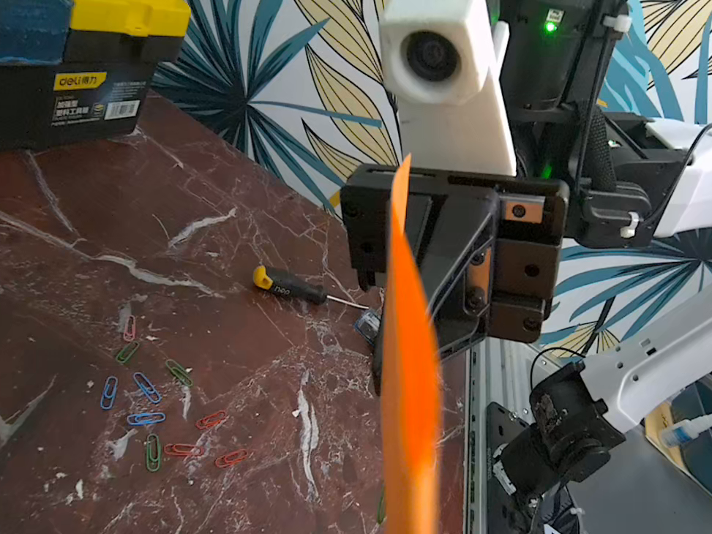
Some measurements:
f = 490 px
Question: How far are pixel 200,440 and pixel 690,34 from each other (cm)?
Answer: 68.4 cm

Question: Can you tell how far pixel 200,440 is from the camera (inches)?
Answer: 15.4 in

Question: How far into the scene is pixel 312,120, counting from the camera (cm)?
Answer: 73.9 cm

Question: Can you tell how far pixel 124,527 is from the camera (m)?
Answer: 0.320 m

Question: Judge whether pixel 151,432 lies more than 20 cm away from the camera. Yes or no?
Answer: yes

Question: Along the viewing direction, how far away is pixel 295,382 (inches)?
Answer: 19.0 in

